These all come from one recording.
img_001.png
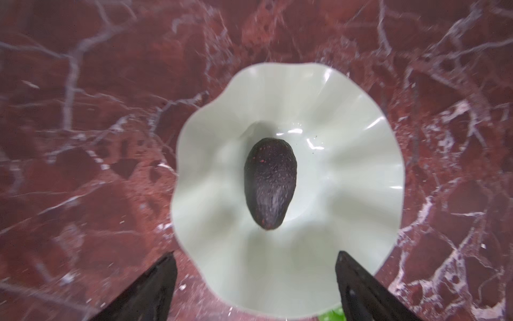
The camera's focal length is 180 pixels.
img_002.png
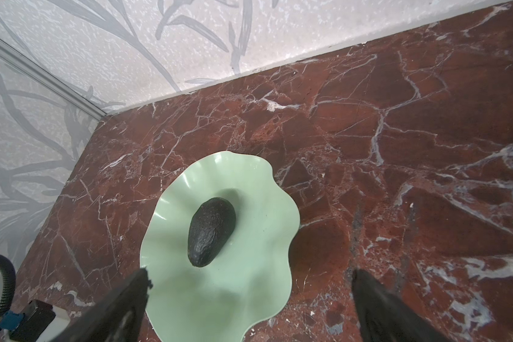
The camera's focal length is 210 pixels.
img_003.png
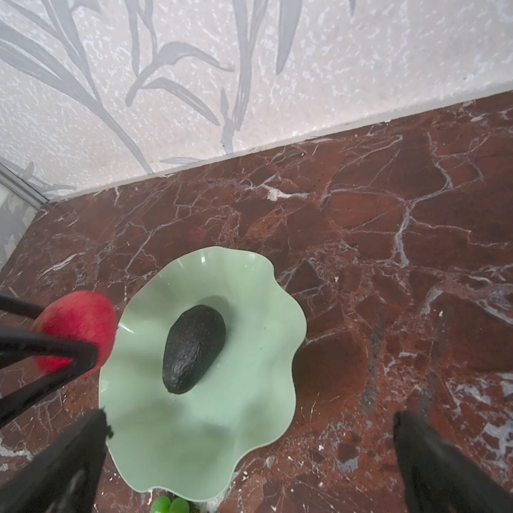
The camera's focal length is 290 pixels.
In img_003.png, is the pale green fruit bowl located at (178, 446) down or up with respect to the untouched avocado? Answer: down
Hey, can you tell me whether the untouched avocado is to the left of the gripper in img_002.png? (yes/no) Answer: yes
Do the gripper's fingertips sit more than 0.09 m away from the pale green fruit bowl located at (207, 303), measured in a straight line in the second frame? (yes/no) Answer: yes
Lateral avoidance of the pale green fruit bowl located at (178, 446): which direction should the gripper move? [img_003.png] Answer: right
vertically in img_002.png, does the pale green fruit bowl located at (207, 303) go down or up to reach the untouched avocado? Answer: up
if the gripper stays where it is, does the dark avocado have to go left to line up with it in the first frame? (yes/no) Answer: yes
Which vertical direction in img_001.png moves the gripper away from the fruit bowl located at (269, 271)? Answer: up
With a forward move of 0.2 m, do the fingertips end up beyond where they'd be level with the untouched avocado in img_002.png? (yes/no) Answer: yes
